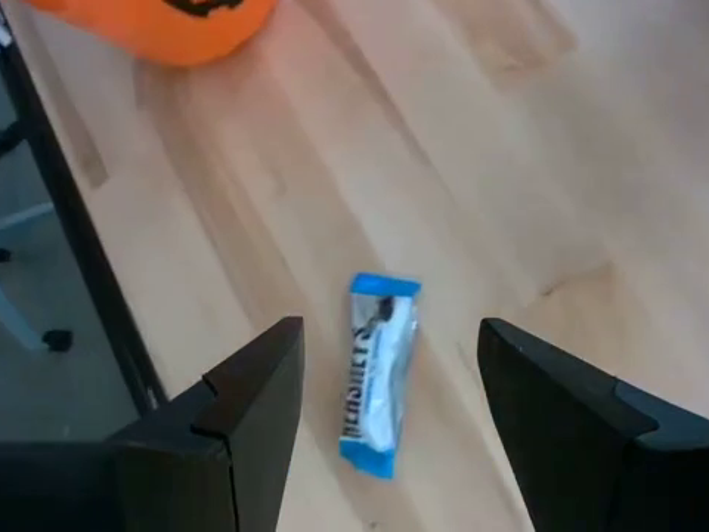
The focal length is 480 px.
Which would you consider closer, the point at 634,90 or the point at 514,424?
the point at 514,424

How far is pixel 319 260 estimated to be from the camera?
0.817ft

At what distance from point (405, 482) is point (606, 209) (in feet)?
0.514

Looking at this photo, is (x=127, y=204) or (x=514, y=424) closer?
(x=514, y=424)

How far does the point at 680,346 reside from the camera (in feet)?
0.661

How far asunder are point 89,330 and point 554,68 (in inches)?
53.17

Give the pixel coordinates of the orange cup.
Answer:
(170, 22)

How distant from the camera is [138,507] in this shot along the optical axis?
0.040 m

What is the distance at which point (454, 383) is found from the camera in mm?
225

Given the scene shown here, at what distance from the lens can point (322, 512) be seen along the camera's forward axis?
237 millimetres

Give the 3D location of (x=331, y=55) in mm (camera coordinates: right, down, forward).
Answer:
(-12, -113, 257)

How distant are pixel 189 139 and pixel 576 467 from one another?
26.4 cm

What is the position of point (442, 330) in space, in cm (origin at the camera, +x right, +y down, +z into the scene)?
(4.2, 3.0, 22.9)

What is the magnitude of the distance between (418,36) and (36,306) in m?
1.441

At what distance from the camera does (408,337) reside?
0.226m

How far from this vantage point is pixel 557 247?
218 millimetres

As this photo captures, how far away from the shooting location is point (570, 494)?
0.071m

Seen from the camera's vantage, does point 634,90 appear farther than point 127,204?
No
